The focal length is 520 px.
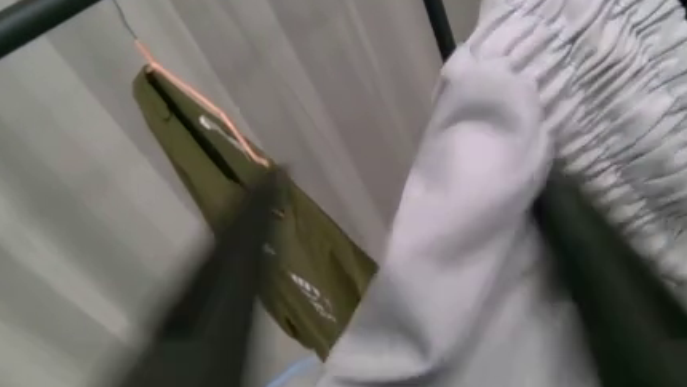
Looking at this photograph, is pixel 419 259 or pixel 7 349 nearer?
pixel 419 259

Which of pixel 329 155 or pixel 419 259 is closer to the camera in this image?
pixel 419 259

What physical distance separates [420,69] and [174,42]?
2.191 ft

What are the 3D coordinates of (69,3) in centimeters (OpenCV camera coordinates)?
(-10.4, -7.2, 20.1)

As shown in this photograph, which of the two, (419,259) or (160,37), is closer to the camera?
(419,259)

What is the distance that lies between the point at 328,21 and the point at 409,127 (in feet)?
1.34

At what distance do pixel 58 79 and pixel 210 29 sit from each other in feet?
0.93

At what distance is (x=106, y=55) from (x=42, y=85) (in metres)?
0.12

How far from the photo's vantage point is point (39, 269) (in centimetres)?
99.1

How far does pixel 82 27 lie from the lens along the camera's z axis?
0.88 m

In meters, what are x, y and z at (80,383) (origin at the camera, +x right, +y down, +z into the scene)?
(-0.556, 0.403, 1.122)

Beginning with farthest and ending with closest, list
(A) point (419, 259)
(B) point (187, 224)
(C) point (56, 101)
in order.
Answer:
(B) point (187, 224) → (C) point (56, 101) → (A) point (419, 259)

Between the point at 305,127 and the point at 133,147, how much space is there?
0.39 metres

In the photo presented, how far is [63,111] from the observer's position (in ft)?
3.02

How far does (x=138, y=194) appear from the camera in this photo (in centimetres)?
106.1

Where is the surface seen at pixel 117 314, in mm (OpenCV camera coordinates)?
(-473, 254, 1110)

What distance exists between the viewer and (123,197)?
1.04 m

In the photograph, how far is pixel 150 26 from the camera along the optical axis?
3.090 feet

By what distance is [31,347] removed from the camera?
1034 mm

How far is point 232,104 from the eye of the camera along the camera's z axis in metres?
1.09

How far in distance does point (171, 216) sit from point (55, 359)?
0.36 metres

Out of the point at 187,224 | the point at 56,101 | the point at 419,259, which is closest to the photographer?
the point at 419,259

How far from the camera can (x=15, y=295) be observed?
38.69 inches
